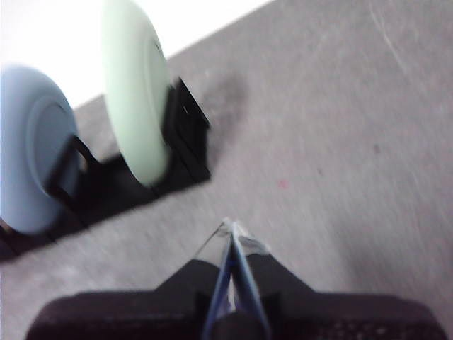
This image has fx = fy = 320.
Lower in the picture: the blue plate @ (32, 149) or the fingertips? the fingertips
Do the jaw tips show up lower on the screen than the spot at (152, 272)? no
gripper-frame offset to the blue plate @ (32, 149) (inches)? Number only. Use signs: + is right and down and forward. -8.6, 1.3, 8.6
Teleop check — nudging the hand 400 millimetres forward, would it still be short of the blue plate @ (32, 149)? no
